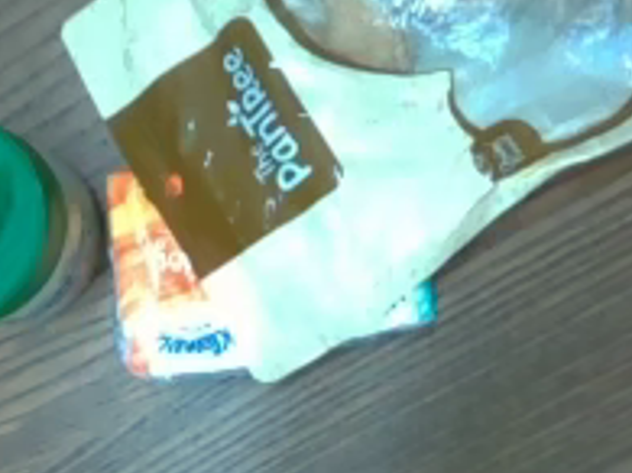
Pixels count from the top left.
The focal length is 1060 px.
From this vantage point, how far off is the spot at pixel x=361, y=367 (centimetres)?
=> It's about 39.5 centimetres away.
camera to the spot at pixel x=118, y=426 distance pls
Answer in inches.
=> The camera is 15.5 inches from the spot at pixel x=118, y=426.
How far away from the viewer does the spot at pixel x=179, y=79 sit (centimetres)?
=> Depth: 37.1 centimetres.
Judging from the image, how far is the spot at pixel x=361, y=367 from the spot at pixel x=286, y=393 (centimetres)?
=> Just about 2.9 centimetres.
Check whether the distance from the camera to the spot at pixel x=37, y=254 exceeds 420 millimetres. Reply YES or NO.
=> NO
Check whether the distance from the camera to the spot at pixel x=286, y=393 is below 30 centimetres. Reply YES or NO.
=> NO
